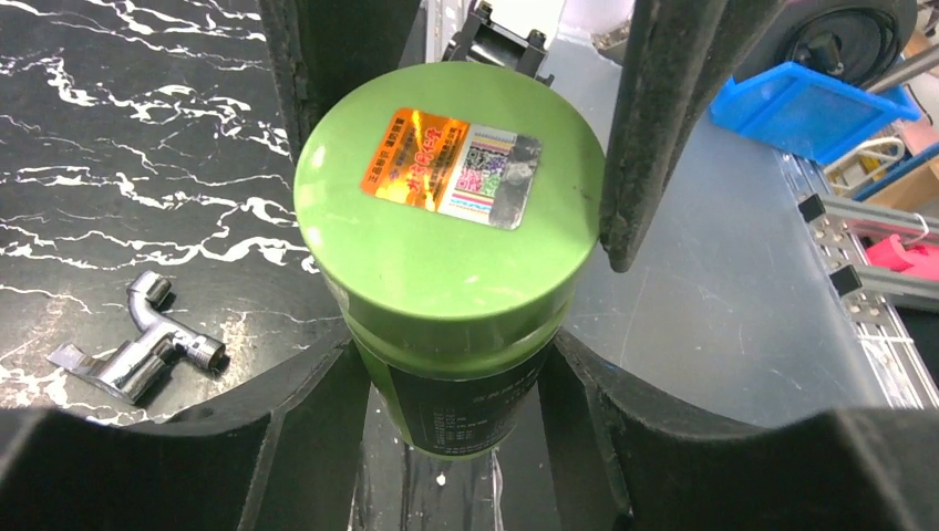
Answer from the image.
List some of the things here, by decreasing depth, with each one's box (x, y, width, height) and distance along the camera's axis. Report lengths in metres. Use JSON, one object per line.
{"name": "pink plastic object", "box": [867, 235, 72, 46], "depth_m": 0.628}
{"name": "blue plastic bin", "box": [710, 62, 210, 103], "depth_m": 0.620}
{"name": "chrome metal faucet", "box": [48, 271, 177, 134], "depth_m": 0.292}

